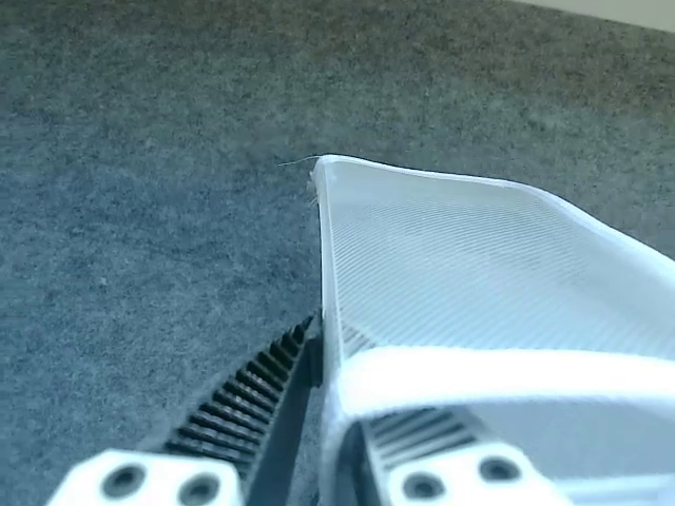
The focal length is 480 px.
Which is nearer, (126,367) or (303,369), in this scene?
(303,369)

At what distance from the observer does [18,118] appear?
0.359m

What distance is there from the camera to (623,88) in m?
0.405

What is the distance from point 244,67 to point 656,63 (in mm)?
357

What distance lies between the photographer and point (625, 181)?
0.369 m

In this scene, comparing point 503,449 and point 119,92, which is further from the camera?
point 119,92

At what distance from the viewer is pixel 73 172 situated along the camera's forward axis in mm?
344

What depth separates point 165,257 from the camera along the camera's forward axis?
323 millimetres

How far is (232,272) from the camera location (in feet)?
1.055

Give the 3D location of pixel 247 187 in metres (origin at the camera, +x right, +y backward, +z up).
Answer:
(-0.065, -0.346, 0.047)

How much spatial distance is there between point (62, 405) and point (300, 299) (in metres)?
0.155

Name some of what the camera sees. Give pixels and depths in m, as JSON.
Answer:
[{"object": "pouch", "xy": [475, 265], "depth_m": 0.217}]

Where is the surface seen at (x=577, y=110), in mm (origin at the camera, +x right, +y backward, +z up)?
(197, -393, 116)

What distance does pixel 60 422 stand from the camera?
0.933ft

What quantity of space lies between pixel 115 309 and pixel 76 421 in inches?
2.72

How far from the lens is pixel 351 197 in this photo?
0.818ft

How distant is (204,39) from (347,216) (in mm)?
252

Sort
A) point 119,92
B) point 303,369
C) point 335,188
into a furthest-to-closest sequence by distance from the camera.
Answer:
point 119,92, point 335,188, point 303,369
